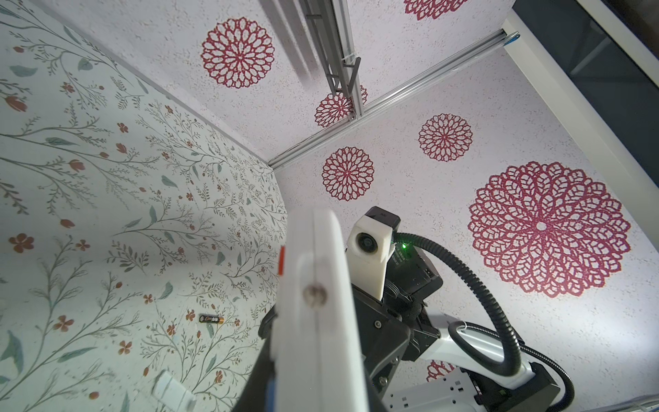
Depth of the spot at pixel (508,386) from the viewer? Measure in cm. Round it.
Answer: Approximately 36 cm.
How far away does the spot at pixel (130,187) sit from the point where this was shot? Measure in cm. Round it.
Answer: That's 34 cm.
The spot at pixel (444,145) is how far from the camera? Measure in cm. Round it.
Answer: Somewhere near 80 cm.
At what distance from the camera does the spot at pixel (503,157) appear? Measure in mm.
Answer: I'd say 734 mm.
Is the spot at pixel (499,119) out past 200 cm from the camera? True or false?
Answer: false
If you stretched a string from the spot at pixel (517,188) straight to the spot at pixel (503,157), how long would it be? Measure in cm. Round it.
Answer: Around 10 cm, point to point.
